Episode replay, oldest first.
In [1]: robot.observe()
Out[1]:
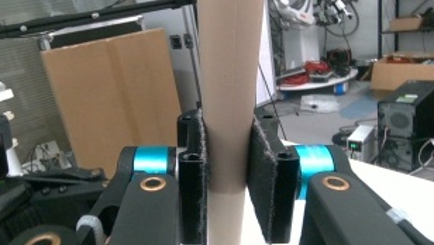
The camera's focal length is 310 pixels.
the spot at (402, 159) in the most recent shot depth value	1.6 meters
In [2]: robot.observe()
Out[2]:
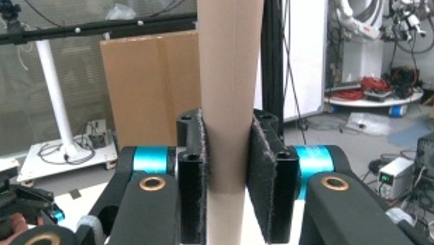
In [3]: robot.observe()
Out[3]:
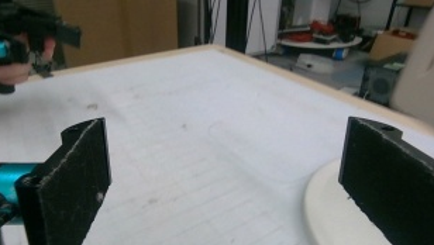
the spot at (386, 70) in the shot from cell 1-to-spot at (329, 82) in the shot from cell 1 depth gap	0.4 meters
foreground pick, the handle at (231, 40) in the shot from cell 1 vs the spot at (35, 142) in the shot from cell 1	the handle at (231, 40) in the shot from cell 1
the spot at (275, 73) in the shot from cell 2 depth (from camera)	1.5 meters
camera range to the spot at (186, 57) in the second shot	2.0 meters
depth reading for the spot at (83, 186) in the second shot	2.0 meters
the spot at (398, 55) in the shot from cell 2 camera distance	3.1 meters
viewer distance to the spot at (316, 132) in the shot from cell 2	2.5 meters
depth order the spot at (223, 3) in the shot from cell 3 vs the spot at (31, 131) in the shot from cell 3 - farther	the spot at (223, 3) in the shot from cell 3
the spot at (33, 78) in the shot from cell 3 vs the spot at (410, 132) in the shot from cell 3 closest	the spot at (410, 132) in the shot from cell 3
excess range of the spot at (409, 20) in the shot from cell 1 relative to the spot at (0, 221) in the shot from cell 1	2.5 meters
